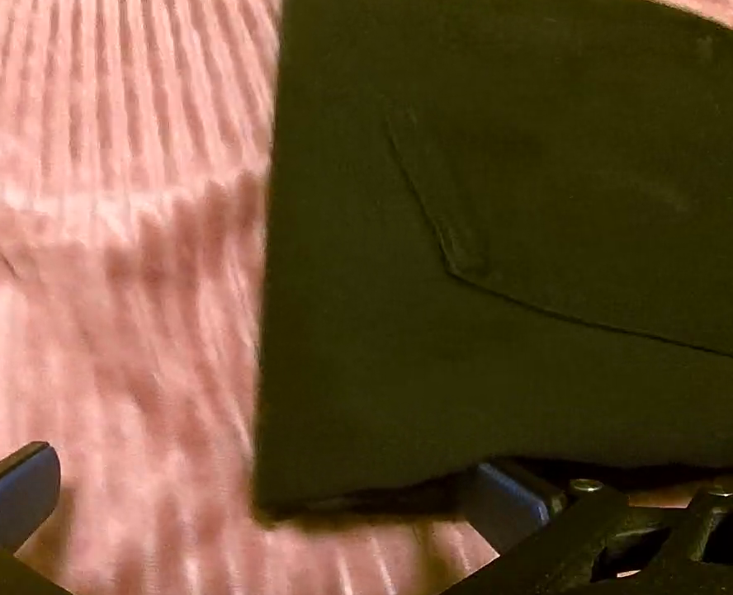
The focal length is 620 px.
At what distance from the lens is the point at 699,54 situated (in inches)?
9.88

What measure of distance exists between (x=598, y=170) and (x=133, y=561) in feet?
0.666

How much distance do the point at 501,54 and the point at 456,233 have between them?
0.098 m

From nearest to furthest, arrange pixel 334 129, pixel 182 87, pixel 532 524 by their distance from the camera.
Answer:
pixel 532 524
pixel 334 129
pixel 182 87

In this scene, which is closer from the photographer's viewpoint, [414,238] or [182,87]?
[414,238]

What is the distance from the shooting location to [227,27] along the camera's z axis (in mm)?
287

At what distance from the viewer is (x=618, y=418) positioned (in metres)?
0.168

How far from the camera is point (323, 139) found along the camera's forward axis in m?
0.213

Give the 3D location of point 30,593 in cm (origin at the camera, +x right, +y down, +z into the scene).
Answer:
(-3.9, 3.7, 6.0)

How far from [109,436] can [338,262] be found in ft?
0.288

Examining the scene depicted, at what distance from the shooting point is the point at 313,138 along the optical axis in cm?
21.3

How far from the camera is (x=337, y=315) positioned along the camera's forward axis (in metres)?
0.179

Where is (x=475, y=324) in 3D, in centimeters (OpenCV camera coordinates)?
(3.2, 0.8, 18.1)

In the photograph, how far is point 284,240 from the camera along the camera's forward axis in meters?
0.193

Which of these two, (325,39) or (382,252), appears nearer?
(382,252)

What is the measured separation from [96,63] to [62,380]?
0.543ft

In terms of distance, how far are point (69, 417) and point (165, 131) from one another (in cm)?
13.0

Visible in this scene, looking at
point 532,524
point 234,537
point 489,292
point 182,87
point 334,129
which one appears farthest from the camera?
point 182,87

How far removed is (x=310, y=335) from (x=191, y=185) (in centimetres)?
8.8

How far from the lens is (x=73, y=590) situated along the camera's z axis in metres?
0.143

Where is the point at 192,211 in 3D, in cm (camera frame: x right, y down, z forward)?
(-6.2, -3.1, 21.4)

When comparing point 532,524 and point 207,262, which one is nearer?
point 532,524

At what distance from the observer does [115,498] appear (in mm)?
161
